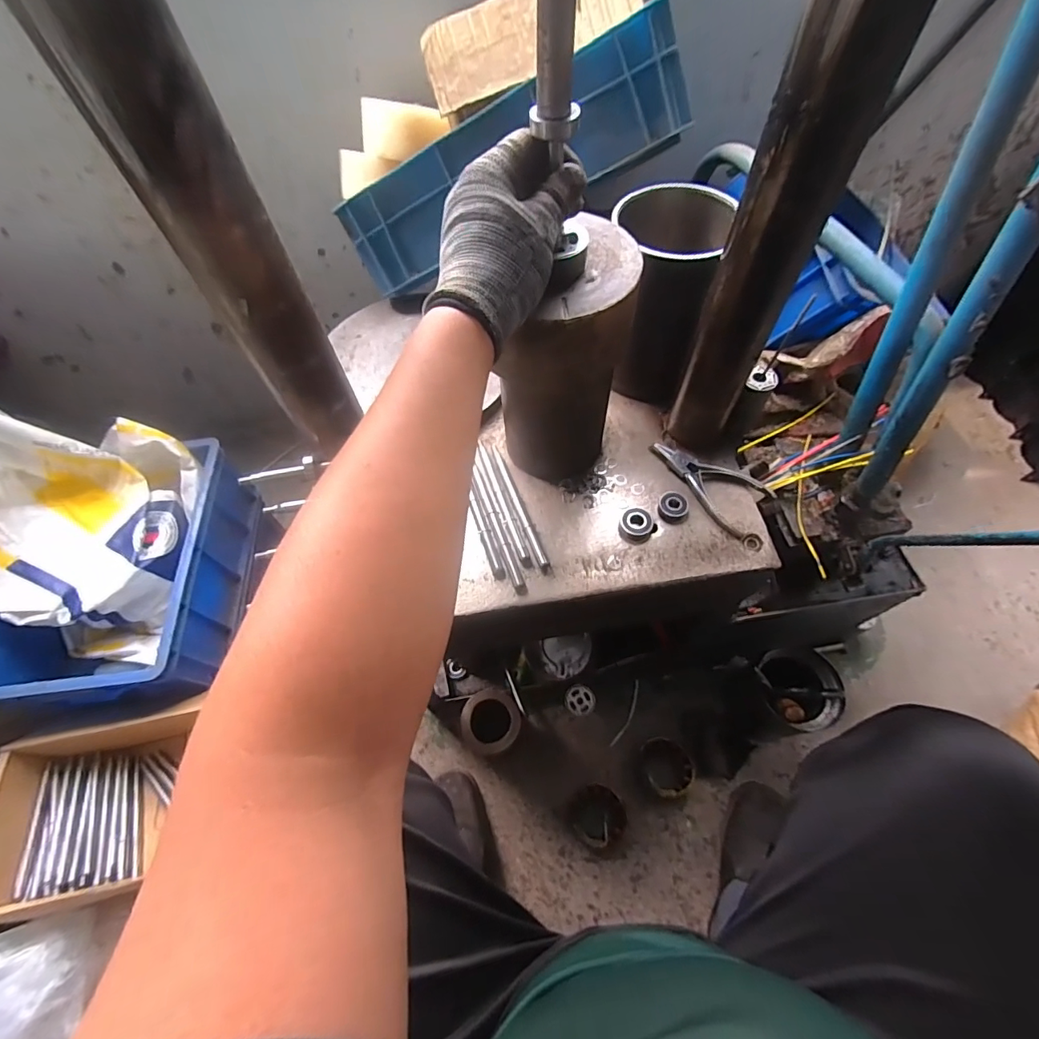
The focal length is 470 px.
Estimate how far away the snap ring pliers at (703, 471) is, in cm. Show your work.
Edges: (650, 446), (761, 546)
Real span across the view ≈ 16.5 cm
Span in pixels = √((761 - 650)² + (546 - 446)²) = 149 px
Distance = focal length × real span / span in pixels = 470 × 16.5 / 149 = 52.0 cm
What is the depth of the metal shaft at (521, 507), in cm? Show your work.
Edges: (495, 451), (546, 572)
Real span across the view ≈ 14.4 cm
Span in pixels = √((546 - 495)² + (572 - 451)²) = 131 px
Distance = focal length × real span / span in pixels = 470 × 14.4 / 131 = 51.7 cm
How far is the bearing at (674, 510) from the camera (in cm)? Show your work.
Edges: (672, 491), (672, 525)
Real span across the view ≈ 3.6 cm
Span in pixels = 525 - 491 = 34 px
Distance = focal length × real span / span in pixels = 470 × 3.6 / 34 = 49.8 cm
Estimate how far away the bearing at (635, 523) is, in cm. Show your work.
Edges: (618, 525), (656, 525)
Real span across the view ≈ 4.0 cm
Span in pixels = 656 - 618 = 38 px
Distance = focal length × real span / span in pixels = 470 × 4.0 / 38 = 49.5 cm
